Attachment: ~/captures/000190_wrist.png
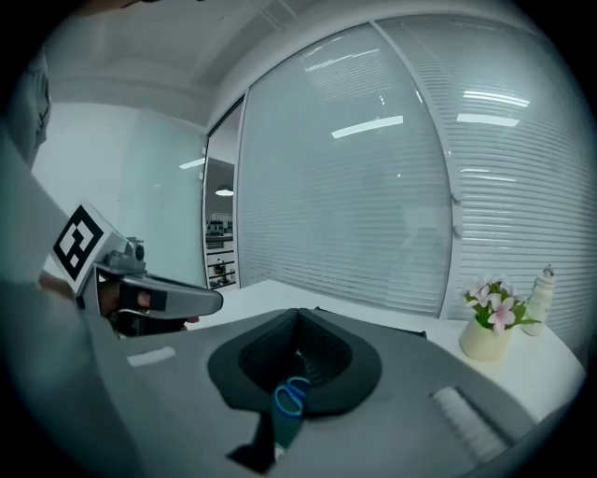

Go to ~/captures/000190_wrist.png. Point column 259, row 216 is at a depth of 31.7in.
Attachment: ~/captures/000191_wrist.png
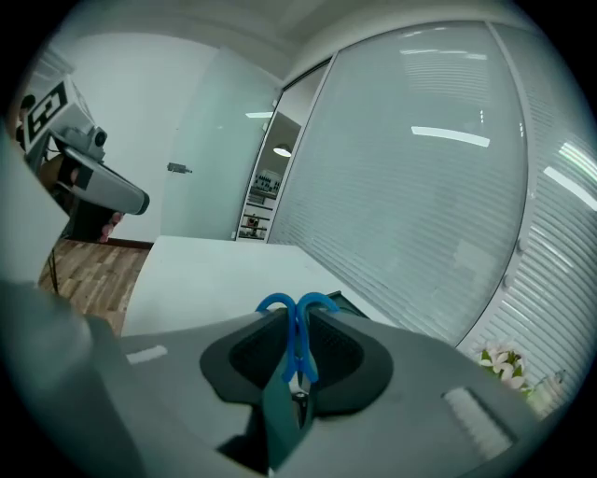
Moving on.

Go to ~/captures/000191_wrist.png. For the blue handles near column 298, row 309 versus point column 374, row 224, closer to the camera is the blue handles near column 298, row 309.
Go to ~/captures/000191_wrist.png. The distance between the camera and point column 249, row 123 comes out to 51.7in.
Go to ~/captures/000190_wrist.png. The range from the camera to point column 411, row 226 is 14.9in.
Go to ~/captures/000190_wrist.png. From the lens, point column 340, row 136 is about 19.3in away.
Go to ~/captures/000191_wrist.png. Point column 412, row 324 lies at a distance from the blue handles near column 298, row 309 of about 19.0in.
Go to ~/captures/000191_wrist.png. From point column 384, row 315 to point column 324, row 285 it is 9.4in.
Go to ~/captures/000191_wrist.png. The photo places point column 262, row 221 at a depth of 116.3in.
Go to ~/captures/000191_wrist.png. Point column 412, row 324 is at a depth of 13.2in.
